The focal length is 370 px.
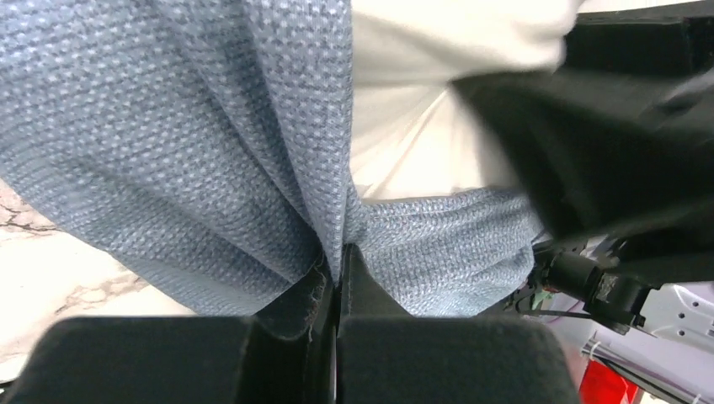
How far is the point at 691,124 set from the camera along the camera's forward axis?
9.1 centimetres

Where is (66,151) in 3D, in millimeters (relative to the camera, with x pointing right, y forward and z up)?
(-74, 90, 14)

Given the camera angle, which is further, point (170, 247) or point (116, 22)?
point (170, 247)

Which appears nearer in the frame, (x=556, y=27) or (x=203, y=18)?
(x=203, y=18)

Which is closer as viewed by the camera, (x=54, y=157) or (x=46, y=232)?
(x=54, y=157)

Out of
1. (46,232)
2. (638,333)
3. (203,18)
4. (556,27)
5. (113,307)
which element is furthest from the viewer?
(638,333)

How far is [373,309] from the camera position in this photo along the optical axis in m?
0.082

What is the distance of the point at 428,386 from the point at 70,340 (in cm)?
3.2

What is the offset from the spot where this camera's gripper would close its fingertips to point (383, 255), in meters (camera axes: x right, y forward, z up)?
(0.017, 0.007, -0.002)

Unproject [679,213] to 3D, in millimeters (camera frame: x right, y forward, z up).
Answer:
(93, 105, -2)

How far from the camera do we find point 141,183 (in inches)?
3.87

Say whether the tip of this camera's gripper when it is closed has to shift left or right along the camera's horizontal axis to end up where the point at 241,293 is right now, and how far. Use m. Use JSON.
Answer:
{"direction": "left", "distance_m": 0.038}

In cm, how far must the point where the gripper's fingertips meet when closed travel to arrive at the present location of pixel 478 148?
7.3

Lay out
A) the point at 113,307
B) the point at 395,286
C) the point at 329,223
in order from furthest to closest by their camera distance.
the point at 113,307 → the point at 395,286 → the point at 329,223

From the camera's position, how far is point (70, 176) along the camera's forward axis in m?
0.095

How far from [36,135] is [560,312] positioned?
72.5cm

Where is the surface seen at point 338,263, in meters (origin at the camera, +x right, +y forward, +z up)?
(-0.007, 0.112, -0.018)

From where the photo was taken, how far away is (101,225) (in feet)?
0.345

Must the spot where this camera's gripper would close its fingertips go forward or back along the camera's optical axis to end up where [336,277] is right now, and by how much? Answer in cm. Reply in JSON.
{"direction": "back", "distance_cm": 4.2}

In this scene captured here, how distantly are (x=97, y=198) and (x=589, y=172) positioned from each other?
0.152m

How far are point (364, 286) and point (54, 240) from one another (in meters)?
0.196

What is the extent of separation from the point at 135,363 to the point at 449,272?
147 mm

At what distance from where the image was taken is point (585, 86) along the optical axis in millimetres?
111

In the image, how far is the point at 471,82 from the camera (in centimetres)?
13.8

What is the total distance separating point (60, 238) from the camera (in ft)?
0.651

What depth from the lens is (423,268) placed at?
162mm

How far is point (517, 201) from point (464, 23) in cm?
8.8
